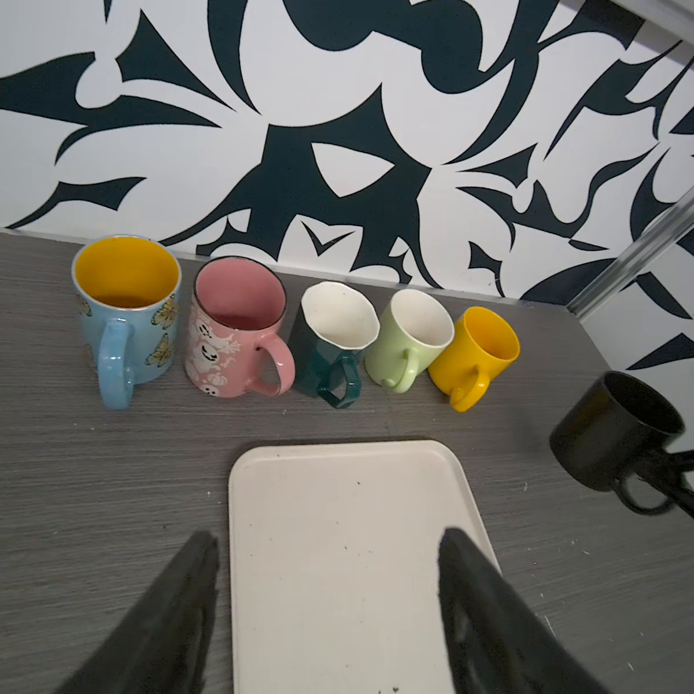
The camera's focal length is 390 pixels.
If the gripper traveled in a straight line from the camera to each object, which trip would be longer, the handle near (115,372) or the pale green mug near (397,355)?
the pale green mug
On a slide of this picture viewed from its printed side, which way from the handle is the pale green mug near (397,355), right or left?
right
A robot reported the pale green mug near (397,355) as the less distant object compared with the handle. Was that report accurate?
no
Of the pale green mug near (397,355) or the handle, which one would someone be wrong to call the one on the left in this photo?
the pale green mug
